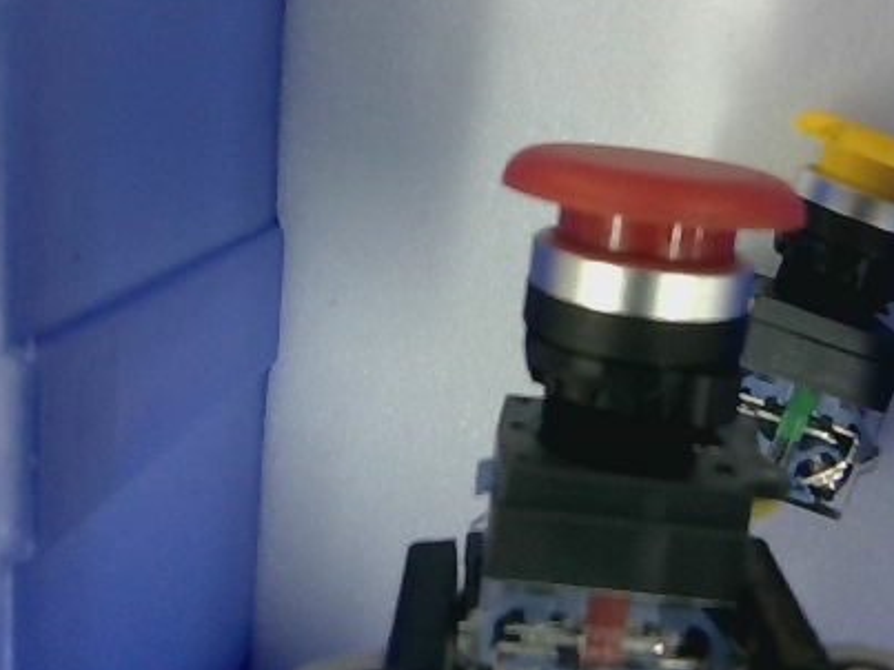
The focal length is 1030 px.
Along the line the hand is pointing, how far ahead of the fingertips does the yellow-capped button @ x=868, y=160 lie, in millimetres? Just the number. 52
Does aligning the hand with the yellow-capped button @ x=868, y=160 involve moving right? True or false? True.
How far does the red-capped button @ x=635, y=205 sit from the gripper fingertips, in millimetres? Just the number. 69
